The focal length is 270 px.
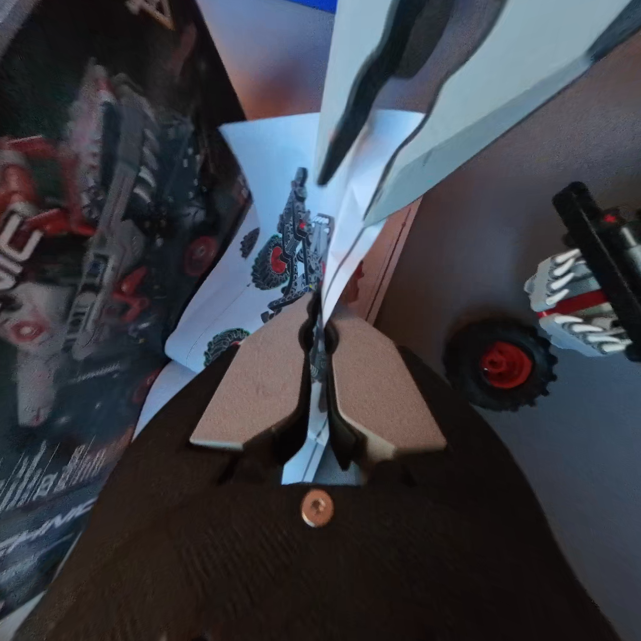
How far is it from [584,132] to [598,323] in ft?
0.55

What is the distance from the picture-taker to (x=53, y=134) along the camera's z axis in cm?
9.7

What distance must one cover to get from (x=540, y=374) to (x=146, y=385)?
0.24m

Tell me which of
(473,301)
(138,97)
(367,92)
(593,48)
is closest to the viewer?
(593,48)

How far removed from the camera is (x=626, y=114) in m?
0.20

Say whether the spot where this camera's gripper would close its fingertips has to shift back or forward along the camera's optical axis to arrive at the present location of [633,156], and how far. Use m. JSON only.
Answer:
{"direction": "forward", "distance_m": 0.040}

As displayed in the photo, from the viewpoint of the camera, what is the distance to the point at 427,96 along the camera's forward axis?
22.3 centimetres

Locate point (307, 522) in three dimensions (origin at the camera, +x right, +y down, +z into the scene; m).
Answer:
(-0.002, 0.037, 0.049)

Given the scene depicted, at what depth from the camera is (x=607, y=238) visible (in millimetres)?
100

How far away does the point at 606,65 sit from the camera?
207 mm

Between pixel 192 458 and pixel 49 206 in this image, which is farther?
pixel 49 206

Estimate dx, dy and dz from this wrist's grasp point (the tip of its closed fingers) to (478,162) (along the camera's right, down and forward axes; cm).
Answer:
(12.1, -10.6, 5.4)

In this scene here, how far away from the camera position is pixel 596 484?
0.516 ft

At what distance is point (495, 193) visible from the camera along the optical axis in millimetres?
200

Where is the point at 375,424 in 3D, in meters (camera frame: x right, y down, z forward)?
(0.014, 0.027, 0.069)

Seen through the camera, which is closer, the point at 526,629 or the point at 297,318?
the point at 526,629

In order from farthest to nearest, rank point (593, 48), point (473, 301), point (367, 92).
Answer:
point (473, 301), point (367, 92), point (593, 48)

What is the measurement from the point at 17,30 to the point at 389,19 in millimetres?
112

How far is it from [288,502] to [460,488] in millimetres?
36

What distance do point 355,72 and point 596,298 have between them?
16.8 centimetres

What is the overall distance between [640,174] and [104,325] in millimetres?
356

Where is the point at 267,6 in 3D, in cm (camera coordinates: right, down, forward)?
(-5.2, -31.0, 26.5)

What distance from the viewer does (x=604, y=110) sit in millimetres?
201

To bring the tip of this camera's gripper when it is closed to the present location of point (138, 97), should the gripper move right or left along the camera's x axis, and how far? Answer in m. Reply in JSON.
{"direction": "left", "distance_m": 0.080}

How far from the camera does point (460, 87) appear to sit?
0.07 meters

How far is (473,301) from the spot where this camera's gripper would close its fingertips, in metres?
0.11
